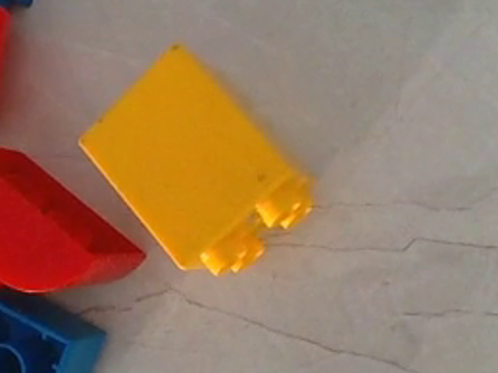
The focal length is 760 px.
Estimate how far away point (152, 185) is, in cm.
16.3
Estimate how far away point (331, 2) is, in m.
0.182
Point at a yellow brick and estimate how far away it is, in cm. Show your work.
Location: (204, 179)
Opposite edges: (142, 221), (250, 119)
Size in pixels = √((250 − 142)² + (221 − 119)²) = 149 px
Real size ≈ 3.2 cm
Depth = focal length × real size / size in pixels = 760 × 3.2 / 149 = 16.3 cm
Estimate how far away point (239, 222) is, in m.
0.158
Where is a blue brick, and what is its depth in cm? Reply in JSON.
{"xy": [2, 358], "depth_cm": 19.1}
